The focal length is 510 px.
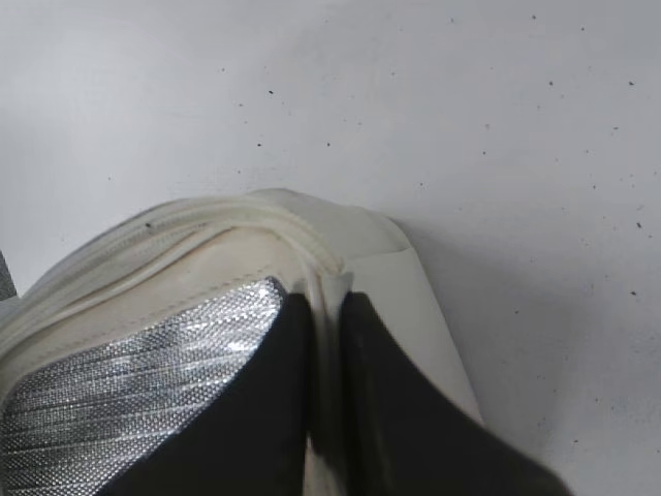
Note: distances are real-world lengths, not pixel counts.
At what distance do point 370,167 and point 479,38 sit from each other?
0.252ft

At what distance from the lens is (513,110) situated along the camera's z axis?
0.229 m

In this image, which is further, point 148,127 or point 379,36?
point 148,127

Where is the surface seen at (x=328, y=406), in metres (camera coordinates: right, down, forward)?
(-0.001, 0.036, 0.102)

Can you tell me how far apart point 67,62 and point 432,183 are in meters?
0.236

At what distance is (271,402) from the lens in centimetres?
7.6

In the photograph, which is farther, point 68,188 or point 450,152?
point 68,188

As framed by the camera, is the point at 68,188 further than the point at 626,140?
Yes

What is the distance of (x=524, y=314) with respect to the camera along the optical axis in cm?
23.0

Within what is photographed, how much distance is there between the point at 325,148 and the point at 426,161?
0.052 meters

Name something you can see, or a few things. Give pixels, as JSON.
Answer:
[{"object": "mesh", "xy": [124, 388]}]

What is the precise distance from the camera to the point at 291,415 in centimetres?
7.3

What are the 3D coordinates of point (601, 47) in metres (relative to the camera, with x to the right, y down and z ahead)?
(0.114, -0.078, 0.218)

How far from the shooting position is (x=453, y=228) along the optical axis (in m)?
0.239

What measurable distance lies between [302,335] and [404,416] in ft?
0.098

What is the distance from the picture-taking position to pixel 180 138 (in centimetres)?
28.8

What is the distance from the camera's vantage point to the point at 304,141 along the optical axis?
263 millimetres

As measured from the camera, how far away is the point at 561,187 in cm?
22.4
